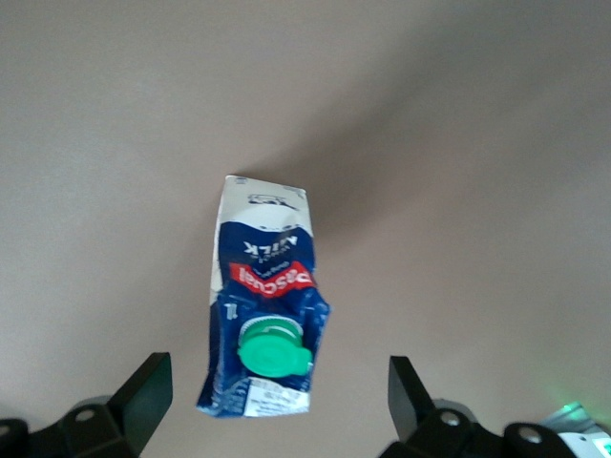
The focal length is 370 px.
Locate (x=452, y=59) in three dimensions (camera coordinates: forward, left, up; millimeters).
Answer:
(310, -123, 145)

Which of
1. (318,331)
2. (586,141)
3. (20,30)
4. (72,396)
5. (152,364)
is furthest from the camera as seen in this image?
(72,396)

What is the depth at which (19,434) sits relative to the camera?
0.098 metres

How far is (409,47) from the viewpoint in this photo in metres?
0.303

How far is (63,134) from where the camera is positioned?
30.8 cm

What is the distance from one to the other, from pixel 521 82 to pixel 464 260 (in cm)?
18.1

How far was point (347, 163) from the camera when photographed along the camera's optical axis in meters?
0.341

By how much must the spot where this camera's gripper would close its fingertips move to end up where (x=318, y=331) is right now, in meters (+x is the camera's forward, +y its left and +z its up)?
(0.024, -0.016, 0.008)

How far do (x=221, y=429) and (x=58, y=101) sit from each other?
0.423m

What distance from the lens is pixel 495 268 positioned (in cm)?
40.8

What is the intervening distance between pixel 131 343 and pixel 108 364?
43mm

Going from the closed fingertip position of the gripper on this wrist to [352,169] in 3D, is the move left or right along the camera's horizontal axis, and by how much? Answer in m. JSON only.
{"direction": "right", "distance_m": 0.053}

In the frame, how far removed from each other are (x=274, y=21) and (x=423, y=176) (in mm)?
189

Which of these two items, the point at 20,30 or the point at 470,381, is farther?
the point at 470,381

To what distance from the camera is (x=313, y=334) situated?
18.8 cm

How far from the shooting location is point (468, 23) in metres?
0.299

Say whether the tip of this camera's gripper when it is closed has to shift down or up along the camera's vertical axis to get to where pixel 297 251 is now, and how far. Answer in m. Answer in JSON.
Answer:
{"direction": "up", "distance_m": 0.047}

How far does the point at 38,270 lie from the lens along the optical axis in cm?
36.0

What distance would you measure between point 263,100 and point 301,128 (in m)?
0.039

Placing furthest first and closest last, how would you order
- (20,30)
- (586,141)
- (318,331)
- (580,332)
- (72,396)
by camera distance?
(580,332), (72,396), (586,141), (20,30), (318,331)

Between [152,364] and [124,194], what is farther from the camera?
[124,194]

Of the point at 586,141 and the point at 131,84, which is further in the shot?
the point at 586,141

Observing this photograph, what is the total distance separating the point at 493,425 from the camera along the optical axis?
1.735ft

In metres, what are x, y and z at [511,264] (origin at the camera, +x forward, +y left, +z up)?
(0.408, -0.226, -0.038)

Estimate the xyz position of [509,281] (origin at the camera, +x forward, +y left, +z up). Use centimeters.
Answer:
(41.7, -22.9, -5.7)

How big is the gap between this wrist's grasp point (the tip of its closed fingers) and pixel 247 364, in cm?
2.8

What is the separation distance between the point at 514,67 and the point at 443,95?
2.54 inches
